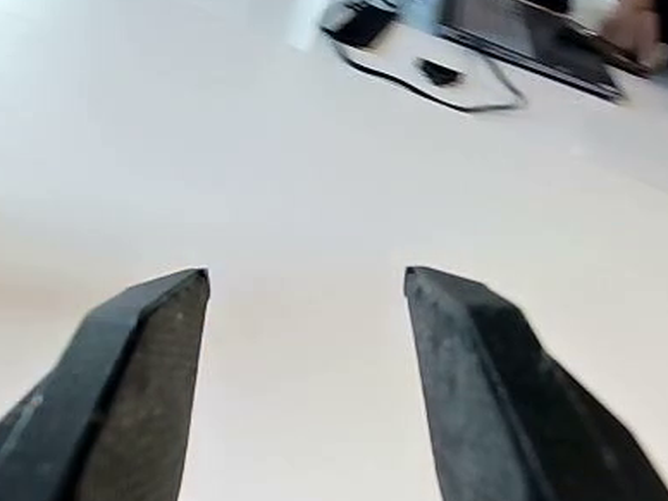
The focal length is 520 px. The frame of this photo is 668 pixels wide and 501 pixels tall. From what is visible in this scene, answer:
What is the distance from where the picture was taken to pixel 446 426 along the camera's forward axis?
0.256ft

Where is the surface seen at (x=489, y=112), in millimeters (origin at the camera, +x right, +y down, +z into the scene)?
(134, -119, 453)

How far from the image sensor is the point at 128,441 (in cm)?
6.4

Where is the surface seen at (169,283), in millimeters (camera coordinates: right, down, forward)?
(-28, 6, 88)

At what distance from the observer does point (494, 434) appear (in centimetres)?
6.2

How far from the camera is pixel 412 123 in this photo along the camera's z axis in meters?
0.39

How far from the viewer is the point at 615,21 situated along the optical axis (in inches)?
30.27

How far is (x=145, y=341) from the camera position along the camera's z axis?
0.07 meters

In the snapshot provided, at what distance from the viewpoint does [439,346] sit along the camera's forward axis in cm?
8.2

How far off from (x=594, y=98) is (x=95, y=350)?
638 mm

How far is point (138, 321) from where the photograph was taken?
0.07 metres

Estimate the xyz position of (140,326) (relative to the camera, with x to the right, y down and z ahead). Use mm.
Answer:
(-26, 10, 71)

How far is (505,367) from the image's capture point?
0.07 m
